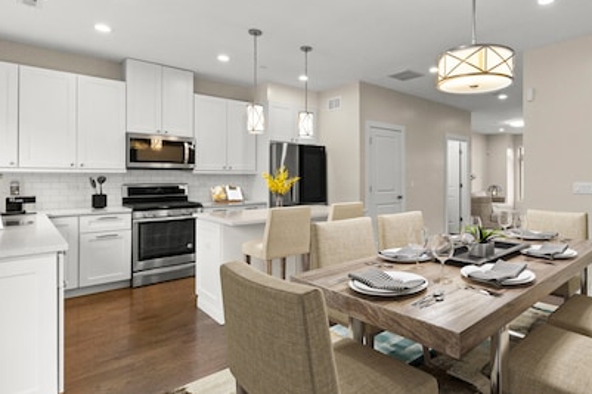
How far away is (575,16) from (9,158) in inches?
216

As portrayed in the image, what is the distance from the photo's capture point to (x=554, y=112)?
3.33 metres

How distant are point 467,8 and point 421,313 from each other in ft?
8.86

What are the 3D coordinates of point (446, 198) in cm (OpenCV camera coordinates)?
(284, 3, 646)

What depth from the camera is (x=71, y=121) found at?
448 centimetres

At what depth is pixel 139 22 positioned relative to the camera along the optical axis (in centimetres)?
360

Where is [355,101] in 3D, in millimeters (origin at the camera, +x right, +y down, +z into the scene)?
(888, -1379, 5155)

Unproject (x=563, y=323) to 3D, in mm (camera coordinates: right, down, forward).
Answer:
(1356, 648, 1671)

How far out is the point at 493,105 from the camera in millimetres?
6244

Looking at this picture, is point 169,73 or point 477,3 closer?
point 477,3

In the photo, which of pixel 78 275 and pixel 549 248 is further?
pixel 78 275

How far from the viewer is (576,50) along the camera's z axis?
10.3 feet

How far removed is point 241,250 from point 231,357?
1980mm

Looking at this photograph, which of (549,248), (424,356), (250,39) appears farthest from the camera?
(250,39)

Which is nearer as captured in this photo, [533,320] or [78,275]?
[533,320]

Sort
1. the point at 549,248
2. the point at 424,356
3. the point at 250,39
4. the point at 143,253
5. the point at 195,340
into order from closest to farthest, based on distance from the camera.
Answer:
the point at 549,248 → the point at 424,356 → the point at 195,340 → the point at 250,39 → the point at 143,253

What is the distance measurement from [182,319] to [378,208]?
10.0 feet

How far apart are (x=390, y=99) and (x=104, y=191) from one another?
4.00 meters

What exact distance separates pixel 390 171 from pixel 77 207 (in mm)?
4006

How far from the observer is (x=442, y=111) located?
632 cm

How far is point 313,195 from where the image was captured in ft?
18.1

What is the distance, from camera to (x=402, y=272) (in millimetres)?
1669

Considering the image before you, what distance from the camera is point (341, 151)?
5.41 meters
